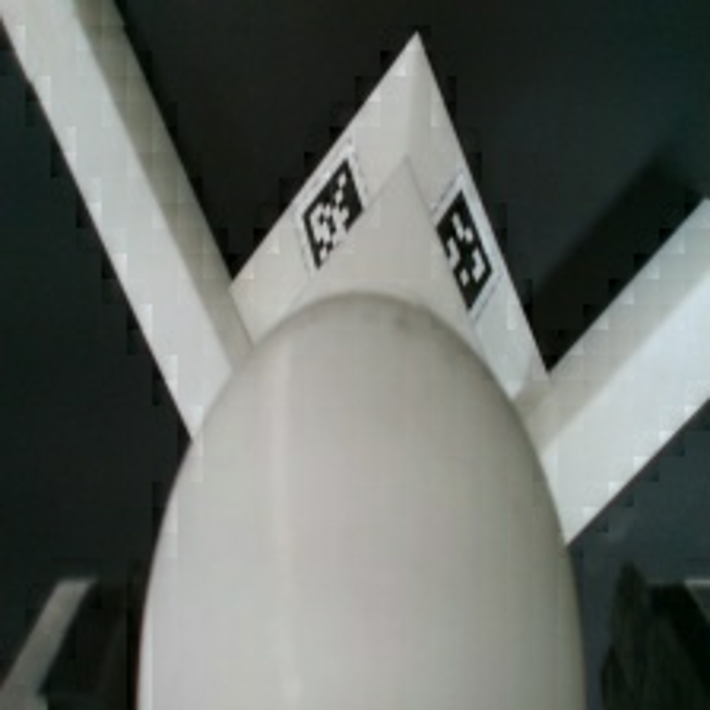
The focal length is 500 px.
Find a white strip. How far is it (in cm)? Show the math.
Pixel: (99, 106)
Endpoints: (94, 218), (186, 177)
Apparent span = √((186 − 94)² + (218 − 177)²) = 101 px
Actual span ≈ 3.3 cm
Depth = focal length × actual span ÷ apparent span = 500 × 3.3 ÷ 101 = 16.3 cm
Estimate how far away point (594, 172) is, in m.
0.18
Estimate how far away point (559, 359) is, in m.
0.19
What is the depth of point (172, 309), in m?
0.17
